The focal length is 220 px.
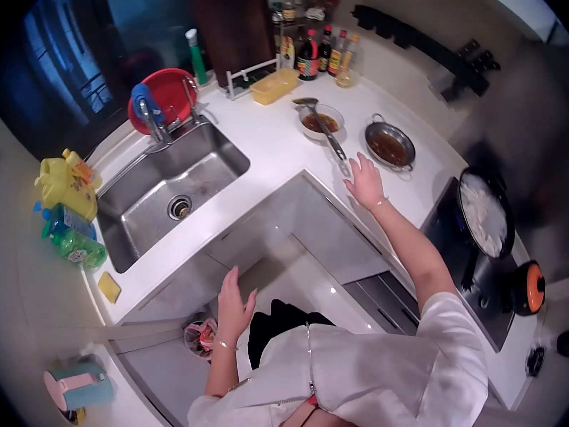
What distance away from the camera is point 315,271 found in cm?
139.2

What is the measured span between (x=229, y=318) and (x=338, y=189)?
483 mm

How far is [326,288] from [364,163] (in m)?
1.06

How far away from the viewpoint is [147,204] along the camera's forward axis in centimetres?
83.5

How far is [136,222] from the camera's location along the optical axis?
80.3 centimetres

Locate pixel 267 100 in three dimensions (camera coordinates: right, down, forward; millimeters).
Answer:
(-71, -458, 803)

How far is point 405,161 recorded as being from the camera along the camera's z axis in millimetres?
710

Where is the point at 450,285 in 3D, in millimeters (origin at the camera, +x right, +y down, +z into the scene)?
(284, 121, 278)

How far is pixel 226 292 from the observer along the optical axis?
430mm

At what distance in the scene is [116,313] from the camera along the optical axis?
1.522 feet

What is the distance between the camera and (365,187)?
0.49m

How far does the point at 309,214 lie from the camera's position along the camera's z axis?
986mm

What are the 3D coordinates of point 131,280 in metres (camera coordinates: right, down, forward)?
(-0.468, 0.200, 0.522)

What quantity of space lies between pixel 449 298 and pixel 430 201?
530mm

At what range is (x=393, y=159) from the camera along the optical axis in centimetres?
70.6

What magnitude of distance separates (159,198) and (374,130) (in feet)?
2.98
